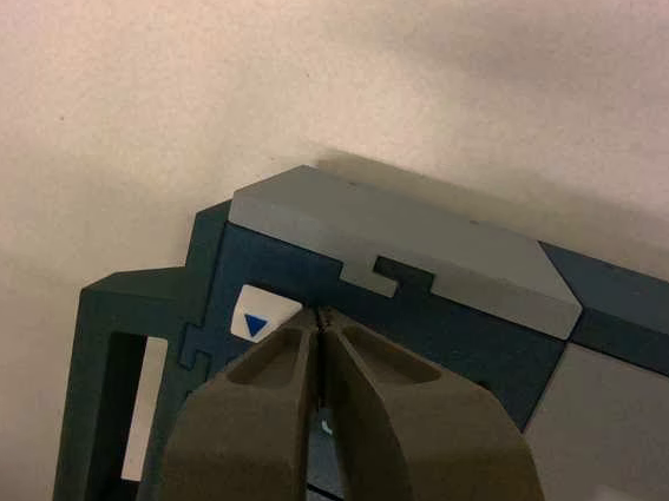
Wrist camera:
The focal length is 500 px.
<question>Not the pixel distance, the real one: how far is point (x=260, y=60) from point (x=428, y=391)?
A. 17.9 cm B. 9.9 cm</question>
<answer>A.</answer>
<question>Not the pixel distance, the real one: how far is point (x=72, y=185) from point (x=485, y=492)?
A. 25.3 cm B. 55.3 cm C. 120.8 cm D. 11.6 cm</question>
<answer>A.</answer>
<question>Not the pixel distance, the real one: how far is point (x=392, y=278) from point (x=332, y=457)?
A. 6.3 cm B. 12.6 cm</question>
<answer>A.</answer>
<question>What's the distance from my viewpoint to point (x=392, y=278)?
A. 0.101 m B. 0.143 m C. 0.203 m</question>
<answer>B.</answer>
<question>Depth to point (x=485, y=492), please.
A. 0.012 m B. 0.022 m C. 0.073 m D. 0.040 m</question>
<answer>C.</answer>
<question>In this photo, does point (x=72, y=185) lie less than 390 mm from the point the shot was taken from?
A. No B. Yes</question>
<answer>B.</answer>
